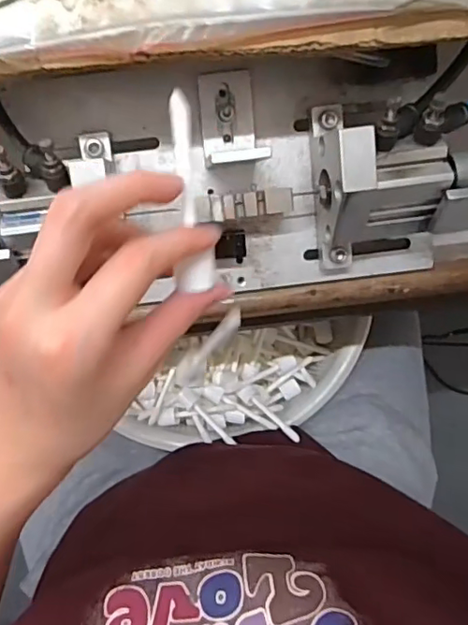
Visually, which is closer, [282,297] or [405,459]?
[282,297]

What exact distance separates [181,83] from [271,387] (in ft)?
1.129

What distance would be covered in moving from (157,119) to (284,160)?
0.302 ft

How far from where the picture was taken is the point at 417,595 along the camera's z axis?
24.9 centimetres

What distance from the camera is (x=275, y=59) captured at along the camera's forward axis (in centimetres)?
36.9

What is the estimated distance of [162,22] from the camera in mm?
270

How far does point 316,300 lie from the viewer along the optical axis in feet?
1.370

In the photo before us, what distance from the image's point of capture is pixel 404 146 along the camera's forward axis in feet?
1.111

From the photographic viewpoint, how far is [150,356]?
22.8cm

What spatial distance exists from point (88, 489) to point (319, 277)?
0.297 meters

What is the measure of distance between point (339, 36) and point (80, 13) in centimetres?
13.6

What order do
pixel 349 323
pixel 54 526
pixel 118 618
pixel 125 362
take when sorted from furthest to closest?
1. pixel 349 323
2. pixel 54 526
3. pixel 118 618
4. pixel 125 362

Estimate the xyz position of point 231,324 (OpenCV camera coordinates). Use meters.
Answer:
(-0.002, 0.008, 0.395)

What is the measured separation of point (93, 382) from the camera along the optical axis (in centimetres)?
20.4

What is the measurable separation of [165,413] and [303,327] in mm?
192

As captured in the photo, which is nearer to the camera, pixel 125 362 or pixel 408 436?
pixel 125 362

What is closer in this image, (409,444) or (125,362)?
(125,362)

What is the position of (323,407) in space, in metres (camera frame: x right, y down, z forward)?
(0.090, 0.097, 0.579)

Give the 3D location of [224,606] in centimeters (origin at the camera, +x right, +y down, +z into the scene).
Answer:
(-0.5, 13.5, 25.9)

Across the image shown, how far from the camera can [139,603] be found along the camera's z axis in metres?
0.260

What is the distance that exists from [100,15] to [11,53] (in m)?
0.051

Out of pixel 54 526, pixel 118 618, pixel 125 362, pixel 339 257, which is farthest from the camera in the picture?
pixel 54 526

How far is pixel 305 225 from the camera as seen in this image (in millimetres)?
399
